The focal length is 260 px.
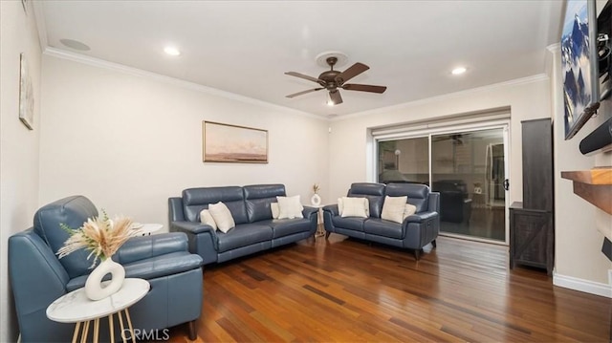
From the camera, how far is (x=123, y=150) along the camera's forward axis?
3.28 m

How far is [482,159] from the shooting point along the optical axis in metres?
4.50

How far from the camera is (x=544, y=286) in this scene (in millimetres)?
2697

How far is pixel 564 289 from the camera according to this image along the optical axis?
2.62 meters

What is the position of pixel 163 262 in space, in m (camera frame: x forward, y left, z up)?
(1.88, 1.04, -0.66)

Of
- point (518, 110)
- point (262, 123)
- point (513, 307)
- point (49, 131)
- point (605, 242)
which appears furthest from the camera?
point (262, 123)

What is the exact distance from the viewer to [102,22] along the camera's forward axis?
7.61 feet

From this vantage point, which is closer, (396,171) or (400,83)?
(400,83)

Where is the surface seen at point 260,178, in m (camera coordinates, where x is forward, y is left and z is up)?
(4.85, 0.85, -0.13)

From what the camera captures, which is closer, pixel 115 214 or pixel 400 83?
pixel 115 214

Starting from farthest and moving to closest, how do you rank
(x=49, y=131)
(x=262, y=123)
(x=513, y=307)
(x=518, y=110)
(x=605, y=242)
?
(x=262, y=123)
(x=518, y=110)
(x=49, y=131)
(x=513, y=307)
(x=605, y=242)

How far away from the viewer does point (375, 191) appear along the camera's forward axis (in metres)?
4.62

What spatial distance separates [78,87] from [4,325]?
2.56 metres

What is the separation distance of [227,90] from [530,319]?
4.52 metres

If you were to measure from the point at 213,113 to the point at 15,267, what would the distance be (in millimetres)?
3137

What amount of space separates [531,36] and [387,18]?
1548 mm

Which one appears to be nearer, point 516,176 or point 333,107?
point 516,176

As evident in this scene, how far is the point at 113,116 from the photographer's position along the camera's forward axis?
10.5ft

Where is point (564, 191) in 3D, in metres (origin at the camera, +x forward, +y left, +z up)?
(2.66, -2.66, -0.21)

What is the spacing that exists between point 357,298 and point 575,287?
2.22 meters

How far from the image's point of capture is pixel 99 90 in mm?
3107

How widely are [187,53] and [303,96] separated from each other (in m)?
2.08

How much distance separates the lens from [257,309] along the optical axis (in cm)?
232
